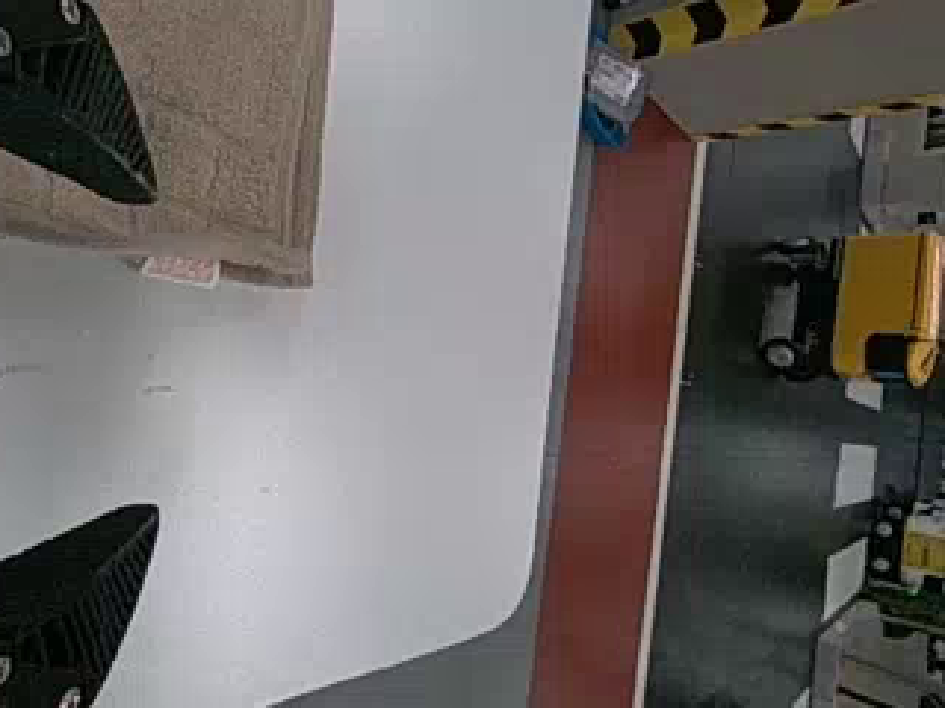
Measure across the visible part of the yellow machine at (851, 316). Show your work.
True span ≈ 73.6 cm
Edges: (848, 377), (857, 236)
Span in pixels = sqrt((857 - 848)^2 + (377 - 236)^2) = 141 px
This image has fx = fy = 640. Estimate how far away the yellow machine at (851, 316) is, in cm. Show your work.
Depth = focal length * true span / span in pixels = 640 * 73.6 / 141 = 334.1 cm
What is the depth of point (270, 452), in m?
0.283
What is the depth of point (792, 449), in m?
4.292
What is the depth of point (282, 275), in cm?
25.0
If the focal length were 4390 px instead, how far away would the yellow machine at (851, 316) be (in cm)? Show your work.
Depth = focal length * true span / span in pixels = 4390 * 73.6 / 141 = 2291.5 cm
